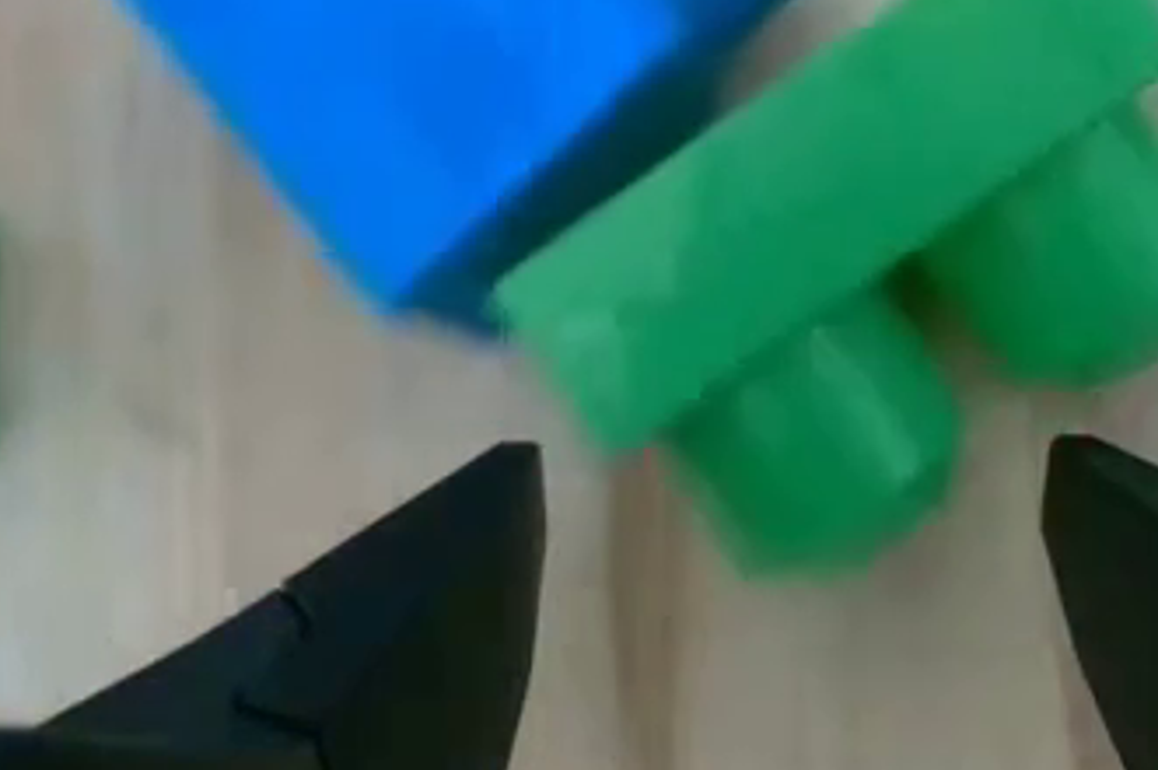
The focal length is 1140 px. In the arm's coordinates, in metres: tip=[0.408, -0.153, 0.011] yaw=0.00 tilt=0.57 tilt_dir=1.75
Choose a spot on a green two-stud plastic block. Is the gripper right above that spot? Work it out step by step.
Green two-stud plastic block: at (900, 250)
Where the gripper would land: (785, 476)
Gap right in the picture ≈ 0.011 m
Gap up in the picture ≈ 0.020 m
Picture right, in the arm's axes = (cos(yaw), sin(yaw)) = (cos(0.00), sin(0.00)) = (1.000, 0.000)
Picture up, in the arm's axes = (-sin(yaw), cos(yaw)) = (0.000, 1.000)
Move = gap right × picture right + gap up × picture up = 0.011 × (1.000, 0.000) + 0.020 × (0.000, 1.000) = (0.011, 0.020) m
New position = tip + move = (0.408, -0.153) + (0.011, 0.020) = (0.419, -0.133) m
Length of the move = √(0.011² + 0.020²) = 0.023 m
Lined up (within 0.02 m)? 0.023 ≥ 0.02, so no
